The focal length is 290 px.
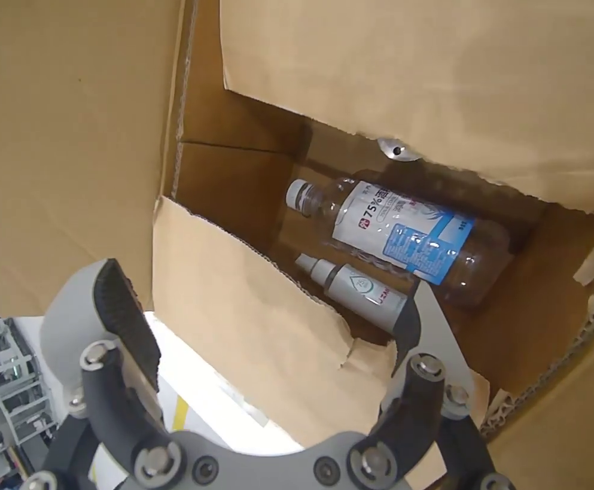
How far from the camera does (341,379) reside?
0.494ft

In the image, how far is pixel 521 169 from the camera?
13.3cm

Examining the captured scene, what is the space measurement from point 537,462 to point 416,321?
7.7 centimetres

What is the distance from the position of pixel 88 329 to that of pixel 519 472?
0.168 metres

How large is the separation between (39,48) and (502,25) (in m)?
0.223

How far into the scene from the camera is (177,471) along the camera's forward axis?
0.050 m

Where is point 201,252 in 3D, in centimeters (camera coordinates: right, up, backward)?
(-6.5, -0.5, -19.1)

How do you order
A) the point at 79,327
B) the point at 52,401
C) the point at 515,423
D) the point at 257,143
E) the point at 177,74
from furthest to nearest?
the point at 52,401 → the point at 257,143 → the point at 177,74 → the point at 515,423 → the point at 79,327

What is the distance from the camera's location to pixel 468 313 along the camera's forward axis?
226 millimetres

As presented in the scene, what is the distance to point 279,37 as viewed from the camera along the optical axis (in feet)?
0.553

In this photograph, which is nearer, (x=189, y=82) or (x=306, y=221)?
(x=189, y=82)

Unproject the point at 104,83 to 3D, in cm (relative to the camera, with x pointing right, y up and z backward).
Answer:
(-11.5, 9.7, -16.3)

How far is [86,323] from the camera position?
75 mm

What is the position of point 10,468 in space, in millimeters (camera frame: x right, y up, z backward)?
(-4308, -3356, -3313)

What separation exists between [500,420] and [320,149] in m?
0.262

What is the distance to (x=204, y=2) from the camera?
170 millimetres

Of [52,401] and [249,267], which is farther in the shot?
[52,401]

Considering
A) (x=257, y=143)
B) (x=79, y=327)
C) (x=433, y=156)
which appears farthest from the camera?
(x=257, y=143)

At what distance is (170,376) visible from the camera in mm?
557

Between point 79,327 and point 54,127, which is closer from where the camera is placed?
point 79,327

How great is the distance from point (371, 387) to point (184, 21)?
0.763ft

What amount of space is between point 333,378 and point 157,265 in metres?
0.161

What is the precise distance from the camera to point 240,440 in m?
0.481
